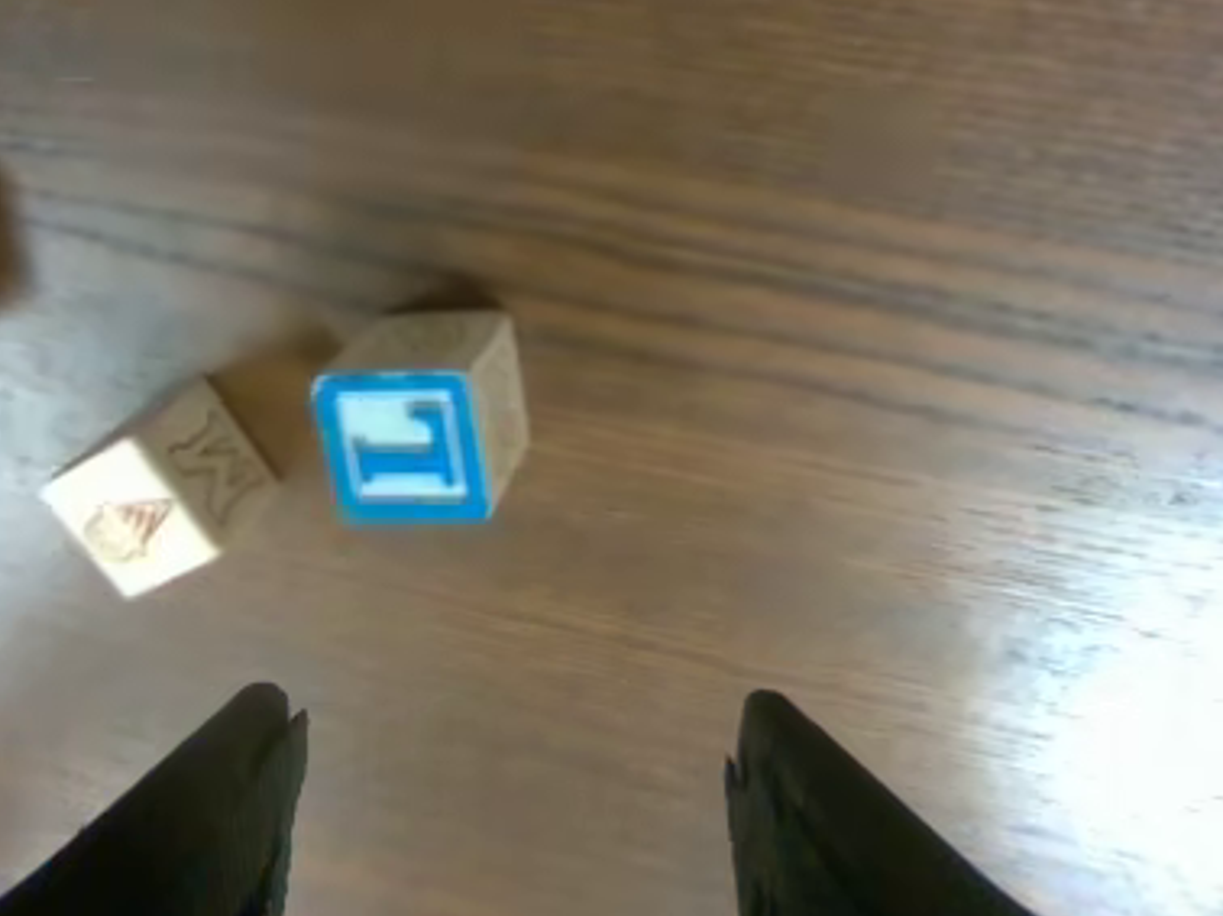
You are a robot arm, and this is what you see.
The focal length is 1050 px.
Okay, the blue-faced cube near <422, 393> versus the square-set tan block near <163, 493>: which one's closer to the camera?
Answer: blue-faced cube
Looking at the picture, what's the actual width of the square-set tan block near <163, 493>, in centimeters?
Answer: 4.0
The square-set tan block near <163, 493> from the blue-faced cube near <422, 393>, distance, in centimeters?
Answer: 6.6
